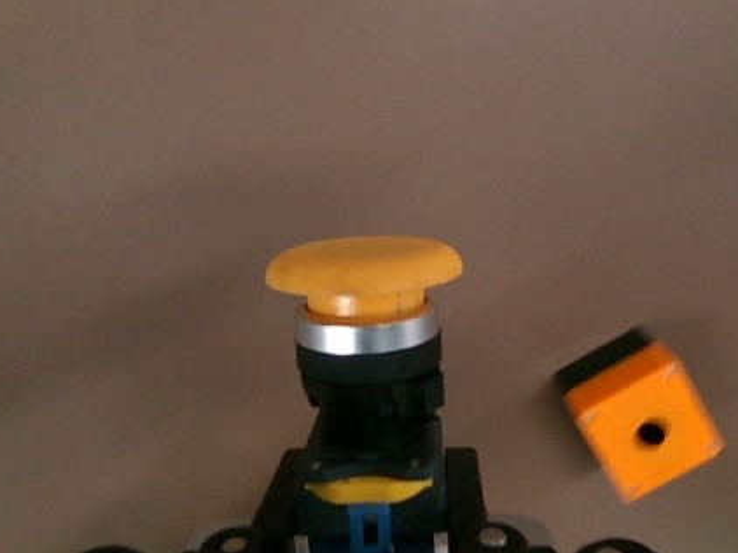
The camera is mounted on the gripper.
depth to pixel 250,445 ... 51 centimetres
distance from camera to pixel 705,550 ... 54 centimetres
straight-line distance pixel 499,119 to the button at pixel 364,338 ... 34 centimetres
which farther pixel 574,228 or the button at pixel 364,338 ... pixel 574,228
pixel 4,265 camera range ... 47 centimetres
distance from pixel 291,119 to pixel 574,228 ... 20 centimetres
